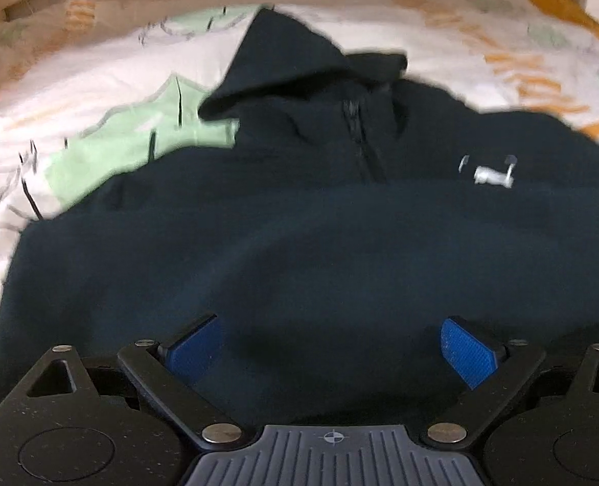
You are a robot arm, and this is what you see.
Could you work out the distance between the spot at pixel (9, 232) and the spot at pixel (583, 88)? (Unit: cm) Best guess: 61.4 centimetres.
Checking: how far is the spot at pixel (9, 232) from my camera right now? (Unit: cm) Maybe 21.1 centimetres.
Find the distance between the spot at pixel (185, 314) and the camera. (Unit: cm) I'd say 15.9 centimetres.
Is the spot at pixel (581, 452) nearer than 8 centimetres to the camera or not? Yes
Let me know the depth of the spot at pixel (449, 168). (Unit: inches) 9.0 inches, roughly.
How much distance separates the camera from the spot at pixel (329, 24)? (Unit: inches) Close to 18.1 inches.
